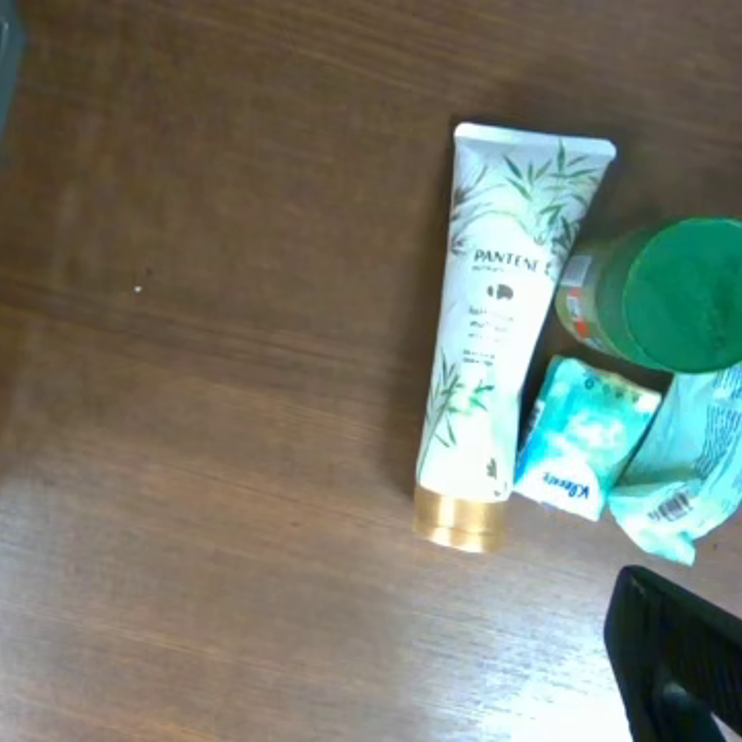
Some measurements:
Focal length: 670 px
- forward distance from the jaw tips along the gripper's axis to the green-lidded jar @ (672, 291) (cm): 19.1
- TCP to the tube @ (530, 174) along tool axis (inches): 10.5
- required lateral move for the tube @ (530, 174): right
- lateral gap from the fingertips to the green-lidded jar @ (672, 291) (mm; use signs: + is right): 161
